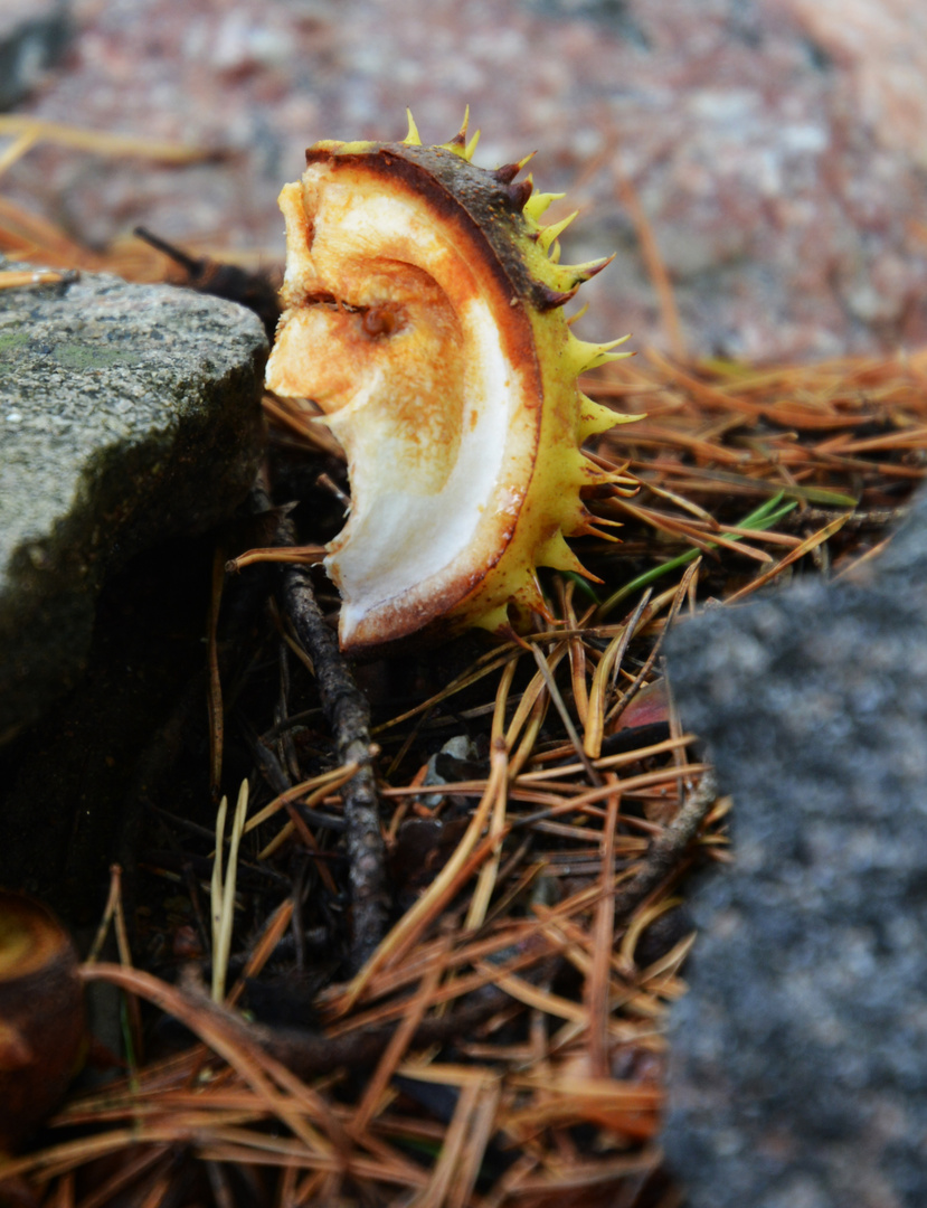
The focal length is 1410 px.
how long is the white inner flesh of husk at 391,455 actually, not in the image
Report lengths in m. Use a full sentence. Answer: Based on the photo, the length of the white inner flesh of husk at 391,455 is estimated at 0.04 m.
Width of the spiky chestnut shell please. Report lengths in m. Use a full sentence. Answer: The estimated width of the spiky chestnut shell is 0.03 m.
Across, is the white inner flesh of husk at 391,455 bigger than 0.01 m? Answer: yes
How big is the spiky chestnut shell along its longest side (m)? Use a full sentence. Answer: Based on the photo, the length of the spiky chestnut shell is estimated at 0.05 m.
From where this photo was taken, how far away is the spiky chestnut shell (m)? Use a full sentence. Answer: The image puts the spiky chestnut shell at a depth of 0.14 m.
